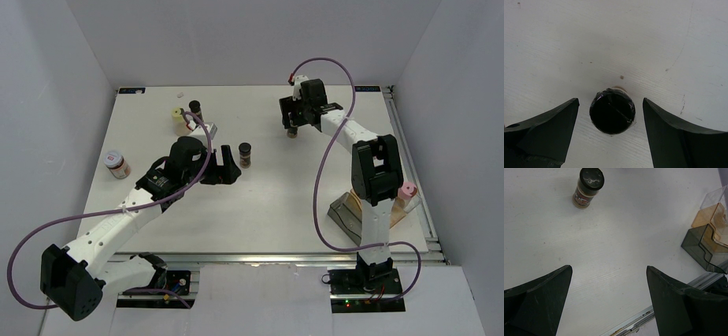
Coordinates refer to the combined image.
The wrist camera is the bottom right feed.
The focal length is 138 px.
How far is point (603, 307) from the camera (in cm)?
33.1
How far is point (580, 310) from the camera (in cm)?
30.9
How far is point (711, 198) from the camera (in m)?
0.459
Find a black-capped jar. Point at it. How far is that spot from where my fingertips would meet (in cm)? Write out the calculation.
Where the fingertips would meet: at (608, 268), depth ~ 14.9 cm
Black-capped jar: at (585, 194), depth ~ 24.3 cm
Forward = object depth - fingertip depth = 24.3 - 14.9 = 9.4 cm
Right of the fingertips ~ -4.4 cm
Down from the fingertips ~ -12.1 cm
Straight-line distance = sqrt(forward**2 + right**2 + down**2) = sqrt(9.4**2 + (-4.4)**2 + (-12.1)**2) = 15.9 cm
